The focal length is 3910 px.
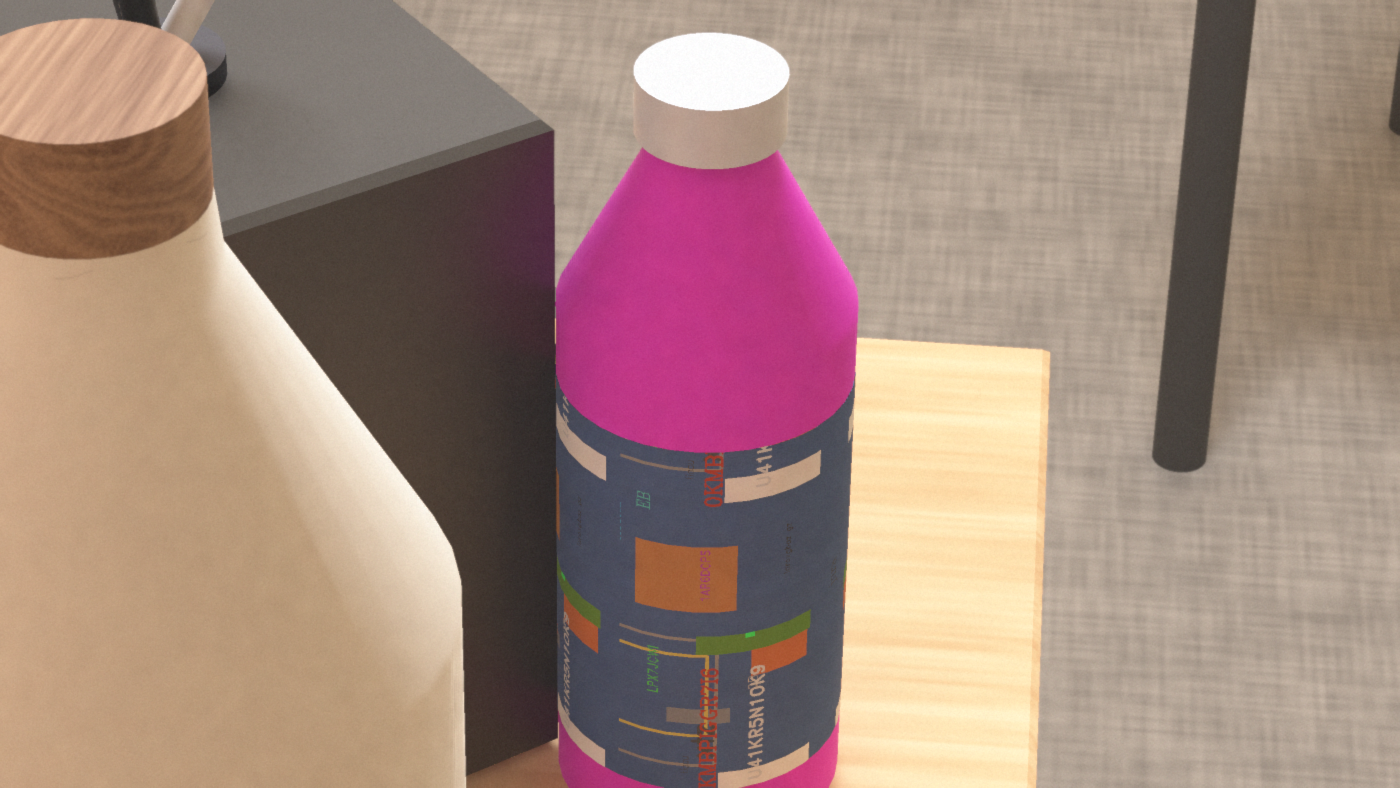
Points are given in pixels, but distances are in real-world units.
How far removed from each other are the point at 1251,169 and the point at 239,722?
5.985 ft

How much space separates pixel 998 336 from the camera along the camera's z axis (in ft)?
6.909

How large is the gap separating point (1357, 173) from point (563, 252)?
46.5cm

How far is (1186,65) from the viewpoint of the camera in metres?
2.353

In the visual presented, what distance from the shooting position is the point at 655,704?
0.804 meters

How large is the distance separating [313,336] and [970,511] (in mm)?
224

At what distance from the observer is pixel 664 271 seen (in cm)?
75.6

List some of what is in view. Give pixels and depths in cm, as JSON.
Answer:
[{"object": "bottle", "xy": [704, 447], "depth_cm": 76.6}]

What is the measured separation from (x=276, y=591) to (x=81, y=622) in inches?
0.95

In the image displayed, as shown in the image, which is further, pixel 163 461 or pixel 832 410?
pixel 832 410

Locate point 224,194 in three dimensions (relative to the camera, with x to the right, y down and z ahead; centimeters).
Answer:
(-9.0, -3.8, 73.7)

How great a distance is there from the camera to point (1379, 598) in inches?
75.55

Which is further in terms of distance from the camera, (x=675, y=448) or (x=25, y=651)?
(x=675, y=448)

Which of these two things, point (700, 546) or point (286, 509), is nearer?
point (286, 509)

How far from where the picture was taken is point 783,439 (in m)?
0.770

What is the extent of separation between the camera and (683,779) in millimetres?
814

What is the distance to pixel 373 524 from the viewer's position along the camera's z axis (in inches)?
19.45

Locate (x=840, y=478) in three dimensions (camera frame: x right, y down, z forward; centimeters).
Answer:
(2.8, 1.7, 79.2)
